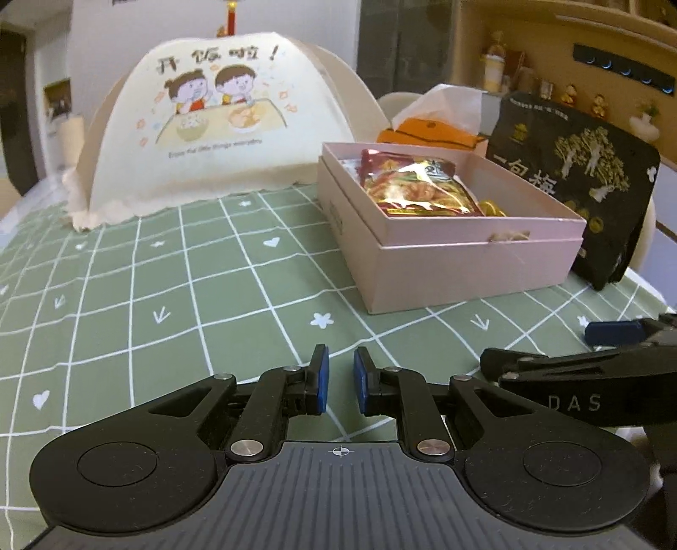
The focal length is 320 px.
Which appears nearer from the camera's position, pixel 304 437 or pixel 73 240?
pixel 304 437

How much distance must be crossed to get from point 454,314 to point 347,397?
98mm

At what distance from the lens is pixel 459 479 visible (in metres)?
0.050

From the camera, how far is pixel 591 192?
23.7 cm

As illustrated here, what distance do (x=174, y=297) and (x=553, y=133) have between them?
1.320 ft

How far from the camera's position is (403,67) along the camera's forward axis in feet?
4.633

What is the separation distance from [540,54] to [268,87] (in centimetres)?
133.5

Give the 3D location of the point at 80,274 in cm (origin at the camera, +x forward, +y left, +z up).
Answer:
(21.3, 23.1, 0.5)

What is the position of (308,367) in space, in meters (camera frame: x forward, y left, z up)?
(0.116, 0.012, -0.033)

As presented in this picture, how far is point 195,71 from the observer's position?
0.322 m

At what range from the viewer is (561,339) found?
0.612 ft

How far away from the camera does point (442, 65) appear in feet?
3.939

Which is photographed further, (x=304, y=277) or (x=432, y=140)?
(x=432, y=140)

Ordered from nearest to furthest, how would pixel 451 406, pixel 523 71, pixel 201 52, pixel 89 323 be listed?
pixel 451 406 < pixel 89 323 < pixel 201 52 < pixel 523 71

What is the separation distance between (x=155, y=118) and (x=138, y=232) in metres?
0.160

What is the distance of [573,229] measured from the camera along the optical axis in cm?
20.7

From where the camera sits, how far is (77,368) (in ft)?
0.460

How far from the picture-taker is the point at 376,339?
184mm

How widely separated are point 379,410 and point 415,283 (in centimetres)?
10.9

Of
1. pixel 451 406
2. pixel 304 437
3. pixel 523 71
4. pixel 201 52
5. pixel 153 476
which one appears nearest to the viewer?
pixel 153 476

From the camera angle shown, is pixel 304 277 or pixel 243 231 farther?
pixel 243 231

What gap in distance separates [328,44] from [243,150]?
183.1 cm

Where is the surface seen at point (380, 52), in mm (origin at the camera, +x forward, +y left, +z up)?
(1498, -242, 1339)
